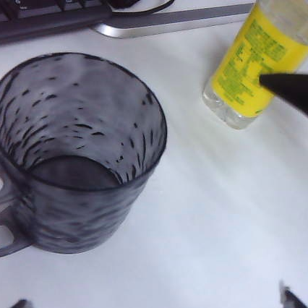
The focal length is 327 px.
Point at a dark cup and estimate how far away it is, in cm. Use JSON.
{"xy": [77, 152], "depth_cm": 23.8}
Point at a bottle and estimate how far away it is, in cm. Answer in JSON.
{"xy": [257, 68], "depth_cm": 25.9}
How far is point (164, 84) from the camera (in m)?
0.31
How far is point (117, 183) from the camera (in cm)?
24.3
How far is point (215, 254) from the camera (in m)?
0.25
